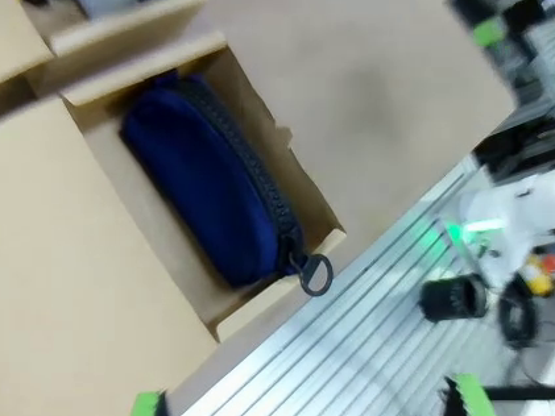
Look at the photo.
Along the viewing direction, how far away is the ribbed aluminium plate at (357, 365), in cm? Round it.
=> Somewhere near 76 cm.
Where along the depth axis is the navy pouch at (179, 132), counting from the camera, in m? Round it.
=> Somewhere near 0.42 m.
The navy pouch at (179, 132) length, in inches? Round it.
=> 8 in end to end.
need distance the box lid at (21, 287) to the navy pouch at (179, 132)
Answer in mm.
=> It comes to 203 mm.
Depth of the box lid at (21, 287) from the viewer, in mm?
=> The camera is 306 mm from the box lid at (21, 287).
